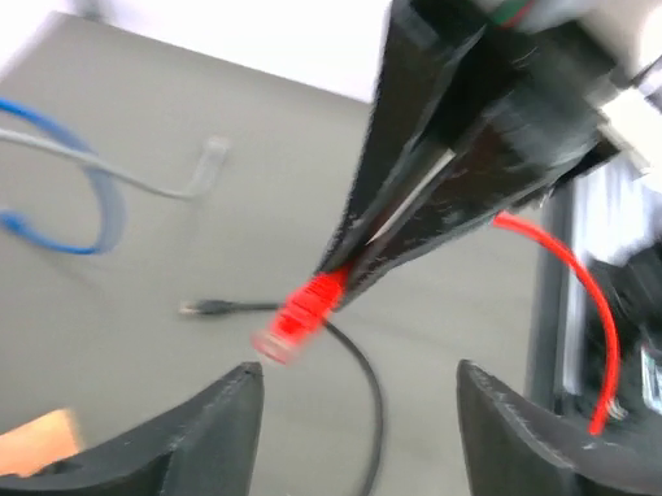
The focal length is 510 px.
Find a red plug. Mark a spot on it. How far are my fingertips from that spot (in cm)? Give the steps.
Where the fingertips would meet: pixel (357, 373), depth ≈ 14.9 cm
Red plug: pixel (305, 310), depth ≈ 17.3 cm
Forward = object depth - fingertip depth = 17.3 - 14.9 = 2.4 cm
Right of the fingertips ≈ -1.8 cm
Down from the fingertips ≈ -1.8 cm
Total distance = √(forward² + right² + down²) = √(2.4² + (-1.8)² + (-1.8)²) = 3.5 cm
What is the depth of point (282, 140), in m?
0.634
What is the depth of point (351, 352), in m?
0.507
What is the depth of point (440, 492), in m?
0.453
